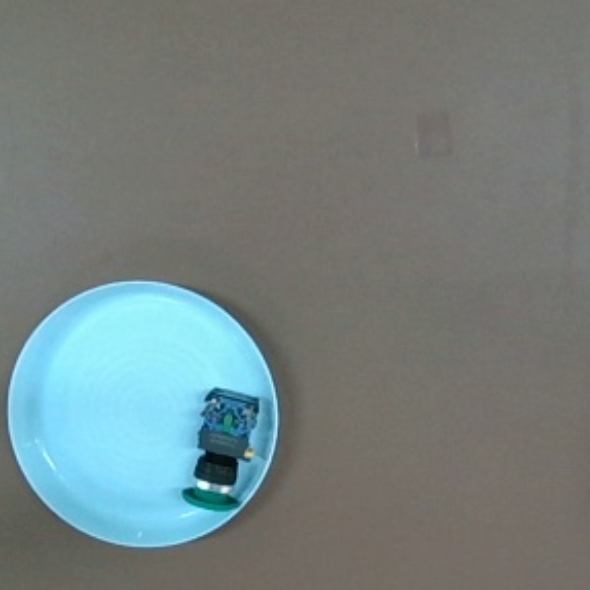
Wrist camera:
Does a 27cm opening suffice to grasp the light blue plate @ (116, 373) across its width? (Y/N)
Y
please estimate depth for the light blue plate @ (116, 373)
~55.4cm
